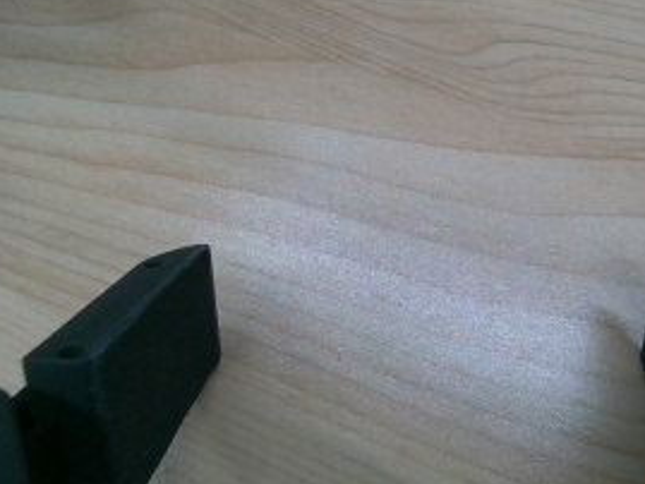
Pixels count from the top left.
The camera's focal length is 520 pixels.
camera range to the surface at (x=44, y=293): 15 centimetres
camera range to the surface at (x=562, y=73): 18 centimetres
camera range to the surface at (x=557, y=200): 15 centimetres
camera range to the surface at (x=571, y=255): 14 centimetres
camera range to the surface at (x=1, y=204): 17 centimetres
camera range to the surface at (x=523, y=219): 15 centimetres
